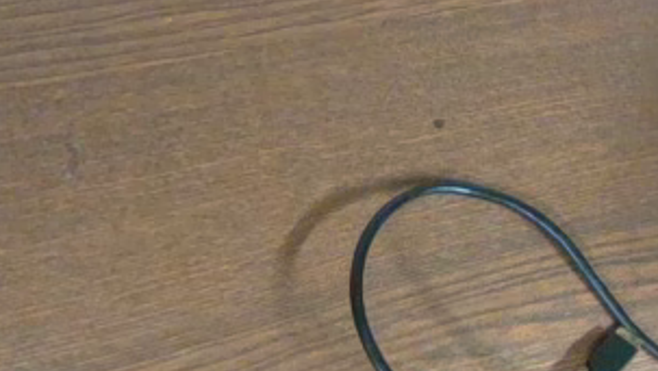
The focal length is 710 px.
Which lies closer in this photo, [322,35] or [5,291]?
[5,291]

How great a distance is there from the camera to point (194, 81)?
347 mm

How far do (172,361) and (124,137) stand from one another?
107mm

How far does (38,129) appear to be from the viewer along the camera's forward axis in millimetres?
338

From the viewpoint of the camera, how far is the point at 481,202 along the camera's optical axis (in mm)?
340

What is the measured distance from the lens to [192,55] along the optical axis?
1.147ft

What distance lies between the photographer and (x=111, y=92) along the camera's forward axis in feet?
1.13

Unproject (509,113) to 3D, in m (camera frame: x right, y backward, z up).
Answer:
(0.090, -0.351, 0.035)

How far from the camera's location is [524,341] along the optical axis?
0.33m

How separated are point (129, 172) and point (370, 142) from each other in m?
0.12

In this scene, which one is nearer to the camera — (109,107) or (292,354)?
(292,354)

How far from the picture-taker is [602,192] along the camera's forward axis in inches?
13.56

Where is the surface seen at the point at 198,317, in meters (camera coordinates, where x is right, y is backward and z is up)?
(-0.059, -0.322, -0.061)

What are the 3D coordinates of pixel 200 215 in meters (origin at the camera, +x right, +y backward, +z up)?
(-0.059, -0.333, -0.015)

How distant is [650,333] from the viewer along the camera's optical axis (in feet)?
1.08

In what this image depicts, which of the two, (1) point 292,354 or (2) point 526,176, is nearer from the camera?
(1) point 292,354

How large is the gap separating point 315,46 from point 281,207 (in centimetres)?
8.2

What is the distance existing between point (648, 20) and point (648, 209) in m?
0.10

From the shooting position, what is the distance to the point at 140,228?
1.081 ft

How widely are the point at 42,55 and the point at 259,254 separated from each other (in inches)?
5.55

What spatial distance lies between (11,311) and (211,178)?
107mm
